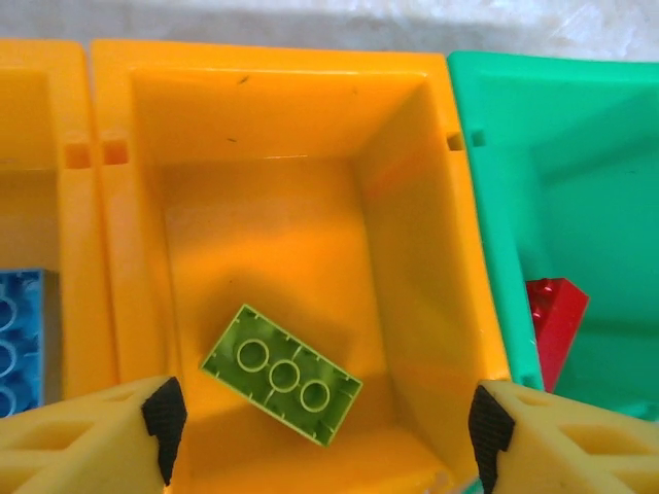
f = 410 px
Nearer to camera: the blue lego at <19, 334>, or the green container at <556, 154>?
blue lego

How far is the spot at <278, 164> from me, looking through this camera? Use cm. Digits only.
20.3

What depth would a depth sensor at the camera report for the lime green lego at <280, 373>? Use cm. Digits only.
17.0

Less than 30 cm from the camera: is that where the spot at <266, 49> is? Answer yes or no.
yes

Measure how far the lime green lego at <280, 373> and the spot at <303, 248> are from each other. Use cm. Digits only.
6.2

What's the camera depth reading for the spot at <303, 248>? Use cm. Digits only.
20.2

